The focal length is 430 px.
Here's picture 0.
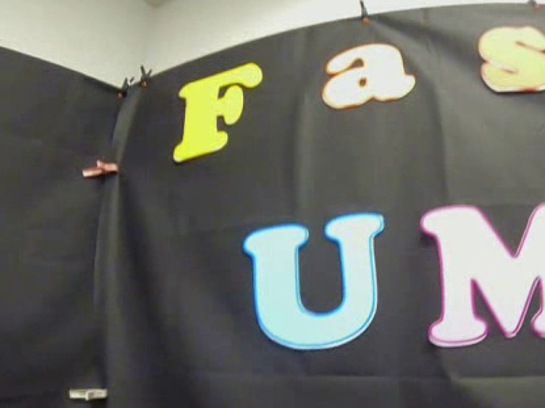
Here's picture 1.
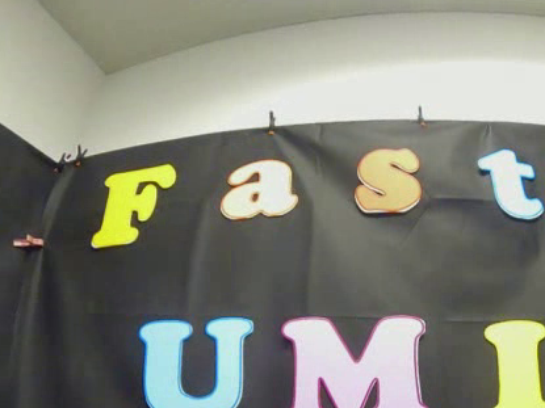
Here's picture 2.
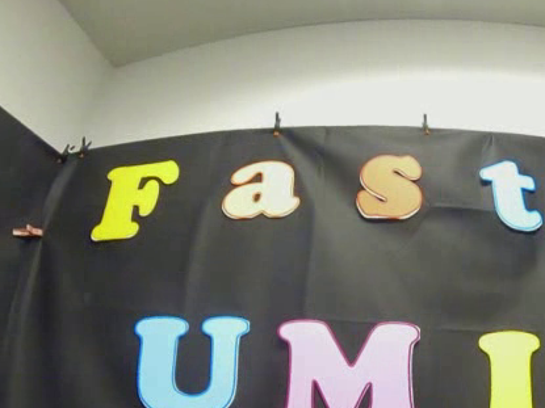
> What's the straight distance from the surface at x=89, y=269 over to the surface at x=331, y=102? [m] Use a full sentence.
distance from the surface at x=89, y=269 to the surface at x=331, y=102 is roughly 1.179 metres
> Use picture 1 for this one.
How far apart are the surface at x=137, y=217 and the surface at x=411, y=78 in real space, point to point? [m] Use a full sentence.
The surface at x=137, y=217 and the surface at x=411, y=78 sit about 1.259 metres from each other.
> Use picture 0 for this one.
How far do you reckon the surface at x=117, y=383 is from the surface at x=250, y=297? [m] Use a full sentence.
The vector from the surface at x=117, y=383 to the surface at x=250, y=297 has a length of 0.487 metres.
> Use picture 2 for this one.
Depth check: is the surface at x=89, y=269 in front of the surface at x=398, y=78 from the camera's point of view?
Yes.
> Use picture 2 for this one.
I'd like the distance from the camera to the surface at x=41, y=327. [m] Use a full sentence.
The scene depth at the surface at x=41, y=327 is 1.190 metres.
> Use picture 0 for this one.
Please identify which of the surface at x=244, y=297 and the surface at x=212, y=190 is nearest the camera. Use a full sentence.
From the camera's viewpoint, the closer of the surface at x=244, y=297 and the surface at x=212, y=190 is the surface at x=244, y=297.
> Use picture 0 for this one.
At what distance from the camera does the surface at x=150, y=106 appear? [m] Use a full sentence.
Judging by eye, the surface at x=150, y=106 is 1.462 metres from the camera.
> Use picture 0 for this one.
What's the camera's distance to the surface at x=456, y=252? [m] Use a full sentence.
In camera coordinates, the surface at x=456, y=252 has a depth of 0.795 metres.
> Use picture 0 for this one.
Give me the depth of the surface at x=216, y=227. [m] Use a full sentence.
The surface at x=216, y=227 lies at roughly 1.095 metres from the camera.
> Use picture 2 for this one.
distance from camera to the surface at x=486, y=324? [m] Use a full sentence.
The distance from the camera to the surface at x=486, y=324 is 0.919 metres.
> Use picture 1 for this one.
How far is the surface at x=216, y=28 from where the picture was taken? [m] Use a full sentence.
The depth of the surface at x=216, y=28 is 2.518 metres.
